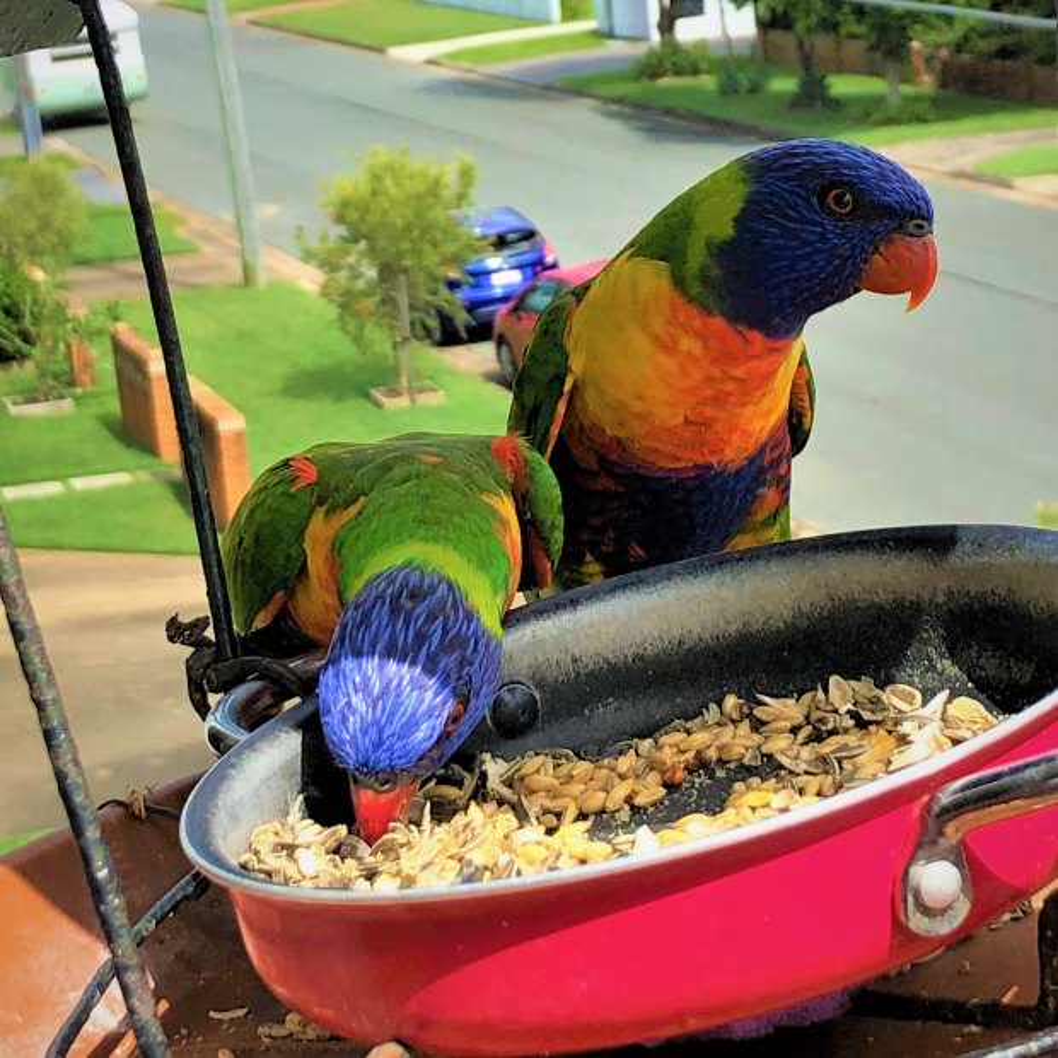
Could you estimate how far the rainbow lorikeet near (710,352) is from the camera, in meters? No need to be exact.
About 0.67 m
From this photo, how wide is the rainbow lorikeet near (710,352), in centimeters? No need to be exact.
About 8 cm
